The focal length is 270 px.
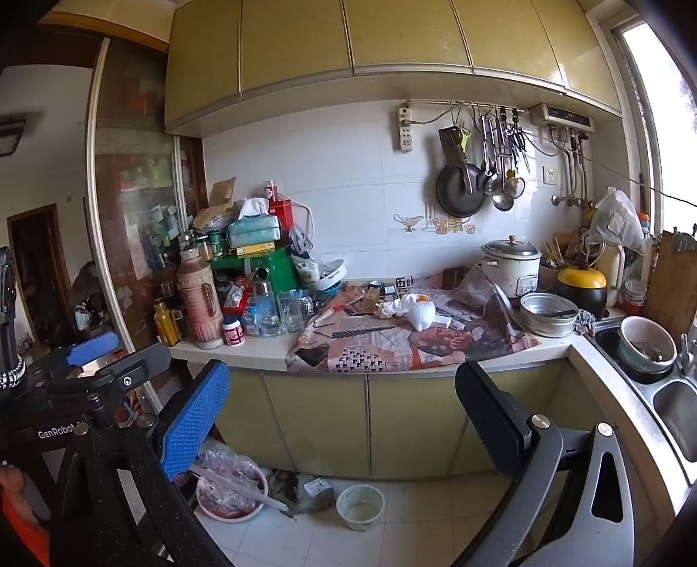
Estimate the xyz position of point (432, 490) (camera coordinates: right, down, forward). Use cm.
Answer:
(39.7, 88.6, 88.0)

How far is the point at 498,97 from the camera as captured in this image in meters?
0.721

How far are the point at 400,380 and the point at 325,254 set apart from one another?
672 mm

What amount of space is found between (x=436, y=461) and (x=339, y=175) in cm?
123.9

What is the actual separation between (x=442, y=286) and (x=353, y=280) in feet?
1.300

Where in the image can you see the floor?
(417,520)

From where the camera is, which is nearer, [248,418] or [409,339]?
[409,339]

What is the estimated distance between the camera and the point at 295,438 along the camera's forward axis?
0.897 metres

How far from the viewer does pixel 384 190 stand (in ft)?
3.467

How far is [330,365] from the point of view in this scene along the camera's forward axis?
70.1 centimetres

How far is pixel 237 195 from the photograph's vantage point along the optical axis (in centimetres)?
114.5

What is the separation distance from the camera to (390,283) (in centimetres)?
116.1

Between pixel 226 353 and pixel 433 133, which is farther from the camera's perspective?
pixel 433 133

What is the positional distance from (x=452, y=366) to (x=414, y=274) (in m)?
0.580

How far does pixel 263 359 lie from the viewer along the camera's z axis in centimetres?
75.2

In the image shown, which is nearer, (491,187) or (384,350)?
(384,350)

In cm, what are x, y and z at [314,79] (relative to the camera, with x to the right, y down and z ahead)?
(-9.1, -68.0, 67.1)

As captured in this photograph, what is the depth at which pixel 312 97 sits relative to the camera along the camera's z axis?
2.676ft
